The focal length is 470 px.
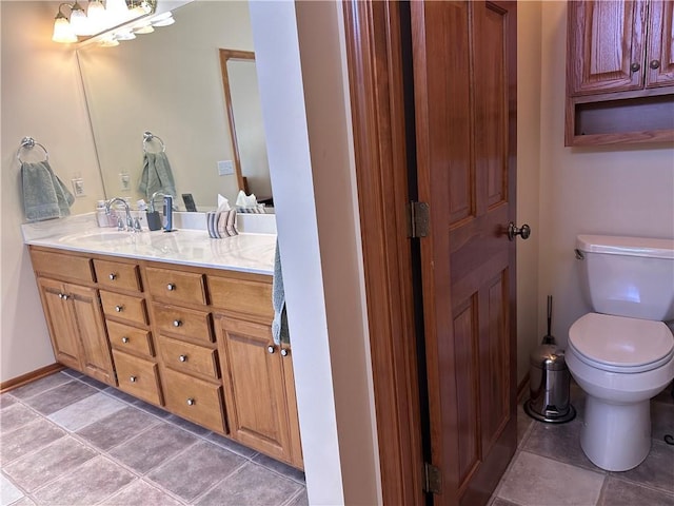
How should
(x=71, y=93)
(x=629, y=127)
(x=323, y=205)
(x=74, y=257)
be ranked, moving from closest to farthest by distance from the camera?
(x=323, y=205) < (x=629, y=127) < (x=74, y=257) < (x=71, y=93)

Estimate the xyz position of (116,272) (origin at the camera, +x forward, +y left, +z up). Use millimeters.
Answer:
(2199, 1037, -92)

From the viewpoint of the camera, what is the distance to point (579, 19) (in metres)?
1.81

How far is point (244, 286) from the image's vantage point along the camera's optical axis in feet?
5.43

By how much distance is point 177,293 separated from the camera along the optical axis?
1.91 metres

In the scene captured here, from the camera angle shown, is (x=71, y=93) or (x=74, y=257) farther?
(x=71, y=93)

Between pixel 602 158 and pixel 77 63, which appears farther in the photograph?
pixel 77 63

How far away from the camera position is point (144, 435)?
2.21 meters

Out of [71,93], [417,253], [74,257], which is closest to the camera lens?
[417,253]

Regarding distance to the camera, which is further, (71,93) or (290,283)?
(71,93)

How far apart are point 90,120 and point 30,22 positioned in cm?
61

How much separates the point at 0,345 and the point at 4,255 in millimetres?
533

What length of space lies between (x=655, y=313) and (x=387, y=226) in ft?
4.64

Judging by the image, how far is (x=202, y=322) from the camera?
1.85 meters

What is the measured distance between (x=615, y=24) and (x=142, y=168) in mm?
2531

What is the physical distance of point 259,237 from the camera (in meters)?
2.21

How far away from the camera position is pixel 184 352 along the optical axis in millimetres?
1978

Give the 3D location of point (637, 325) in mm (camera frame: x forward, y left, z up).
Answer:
(1819, -1169, -281)

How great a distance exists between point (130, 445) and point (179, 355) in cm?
53

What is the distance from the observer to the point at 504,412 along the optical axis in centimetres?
172

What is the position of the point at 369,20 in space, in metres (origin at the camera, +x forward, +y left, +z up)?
(0.98, -0.07, 0.48)

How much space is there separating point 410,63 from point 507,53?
531 millimetres

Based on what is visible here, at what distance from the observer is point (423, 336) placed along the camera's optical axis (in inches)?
50.2
